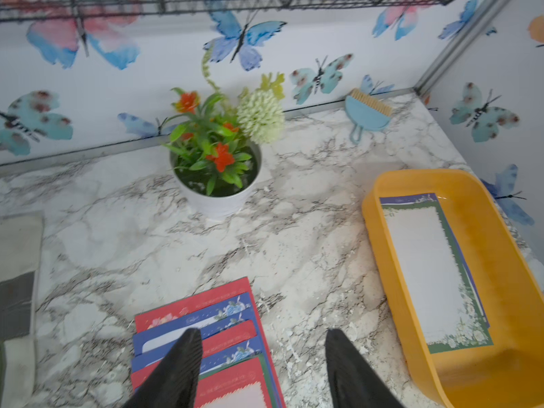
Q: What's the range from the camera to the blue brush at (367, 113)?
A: 0.565 m.
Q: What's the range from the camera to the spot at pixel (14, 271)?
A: 0.298 m.
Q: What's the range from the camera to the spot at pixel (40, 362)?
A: 0.270 m.
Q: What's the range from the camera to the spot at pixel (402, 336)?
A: 0.364 m.
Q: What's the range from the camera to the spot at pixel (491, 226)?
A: 0.434 m.
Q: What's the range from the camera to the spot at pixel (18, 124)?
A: 0.334 m.
